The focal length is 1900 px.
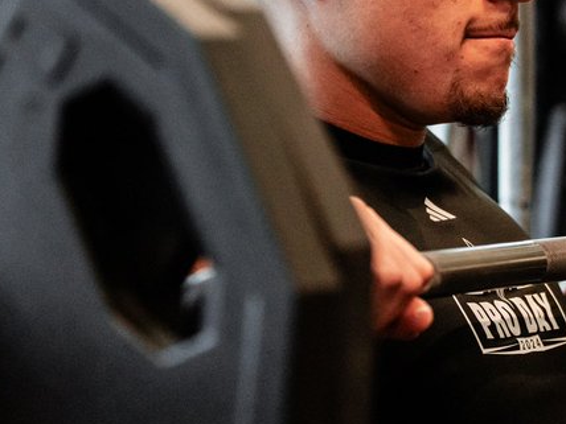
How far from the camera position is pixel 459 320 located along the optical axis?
3.96 feet

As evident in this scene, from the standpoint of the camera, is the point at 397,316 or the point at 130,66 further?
the point at 397,316

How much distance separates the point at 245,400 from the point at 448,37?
587 mm

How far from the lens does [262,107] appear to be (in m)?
0.65

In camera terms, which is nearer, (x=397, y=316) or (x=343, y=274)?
(x=343, y=274)

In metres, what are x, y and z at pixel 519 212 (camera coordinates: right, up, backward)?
(0.22, 0.00, -1.75)

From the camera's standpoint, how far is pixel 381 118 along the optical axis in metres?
1.26

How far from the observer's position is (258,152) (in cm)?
64

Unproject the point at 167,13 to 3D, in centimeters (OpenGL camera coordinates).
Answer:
(-4, 7, -64)

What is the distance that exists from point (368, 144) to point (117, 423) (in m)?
0.58

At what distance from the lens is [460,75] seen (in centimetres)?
122

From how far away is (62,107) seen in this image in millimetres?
683

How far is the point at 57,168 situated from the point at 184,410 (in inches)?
3.8

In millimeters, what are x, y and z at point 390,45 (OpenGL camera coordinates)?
(68, 106, -1209)

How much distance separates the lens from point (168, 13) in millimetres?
644

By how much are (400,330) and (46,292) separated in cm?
28

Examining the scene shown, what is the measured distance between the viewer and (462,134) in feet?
5.96

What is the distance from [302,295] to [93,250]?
102mm

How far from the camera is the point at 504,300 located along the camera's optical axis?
126cm

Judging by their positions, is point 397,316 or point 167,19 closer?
point 167,19

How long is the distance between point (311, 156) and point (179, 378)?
91mm
